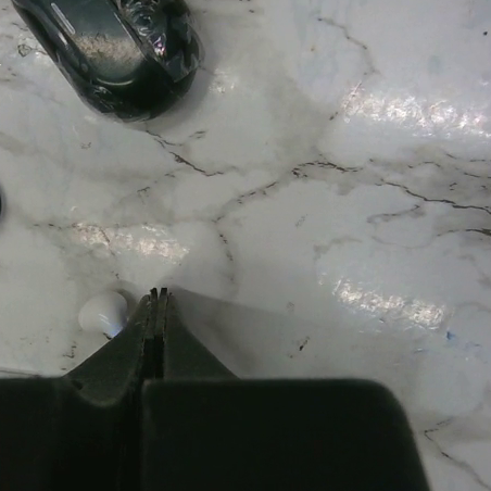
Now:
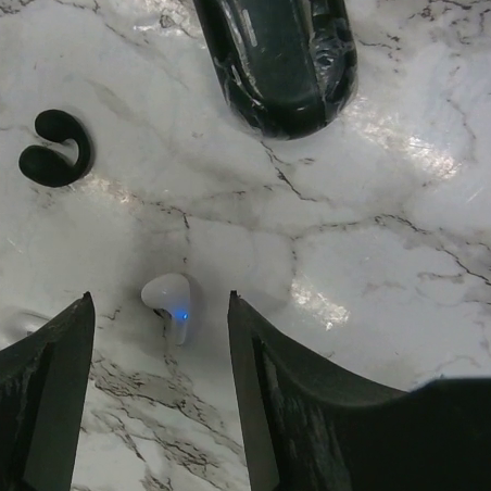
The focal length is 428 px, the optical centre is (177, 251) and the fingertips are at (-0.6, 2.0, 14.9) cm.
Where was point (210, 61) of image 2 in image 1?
[57, 68]
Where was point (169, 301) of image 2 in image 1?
[108, 323]
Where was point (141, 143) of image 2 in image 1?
[40, 171]
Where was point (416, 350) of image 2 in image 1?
[404, 310]
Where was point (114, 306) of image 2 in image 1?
[69, 343]
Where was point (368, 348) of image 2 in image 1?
[346, 322]
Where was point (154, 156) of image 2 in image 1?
[55, 180]
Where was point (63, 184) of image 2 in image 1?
out of view
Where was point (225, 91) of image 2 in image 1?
[75, 90]
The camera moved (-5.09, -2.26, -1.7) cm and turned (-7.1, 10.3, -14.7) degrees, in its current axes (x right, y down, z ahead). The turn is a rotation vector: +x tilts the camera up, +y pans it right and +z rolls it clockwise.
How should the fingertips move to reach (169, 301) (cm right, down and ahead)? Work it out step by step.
In image 1: (108, 323)
Lens distortion: small
Without the rotation = (108, 323) rotated by (7.1, -10.3, 14.7) degrees = (18, 241)
Parallax in x = 18 - 169 = -151 px
Pixels from centre = 18 - 177 = -159 px
Depth = (focal length · move right - pixels from centre · move ahead) / parallax = (428 · (-5.09) - (-159) · (-1.7)) / (-151) = (-2178.52 - 270.3) / (-151) = -2448.82 / (-151) = 16.2 cm
Right of the camera = (x - centre x) · depth / focal length = (169 - 177) · 16.2 / 428 = -0.3 cm
Down from the camera = (y - centre y) · depth / focal length = (301 - 251) · 16.2 / 428 = 1.9 cm
From the fingertips = (right, down, depth) - fingertips = (-0.3, 1.9, 16.2) - (-0.6, 2.0, 14.9) = (0.3, -0.1, 1.3) cm
Between the fingers? maybe
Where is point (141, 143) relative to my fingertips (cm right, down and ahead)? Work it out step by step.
In image 1: (40, 171)
Lens distortion: small
Without the rotation = (40, 171) rotated by (7.1, -10.3, 14.7) degrees = (-22, 60)
Parallax in x = -22 - 141 = -163 px
Pixels from centre = -22 - 177 = -199 px
Depth = (focal length · move right - pixels from centre · move ahead) / parallax = (428 · (-5.09) - (-199) · (-1.7)) / (-163) = (-2178.52 - 338.3) / (-163) = -2516.82 / (-163) = 15.4 cm
Right of the camera = (x - centre x) · depth / focal length = (141 - 177) · 15.4 / 428 = -1.3 cm
Down from the camera = (y - centre y) · depth / focal length = (143 - 251) · 15.4 / 428 = -3.9 cm
From the fingertips = (right, down, depth) - fingertips = (-1.3, -3.9, 15.4) - (-0.6, 2.0, 14.9) = (-0.7, -5.9, 0.5) cm
Between the fingers? no
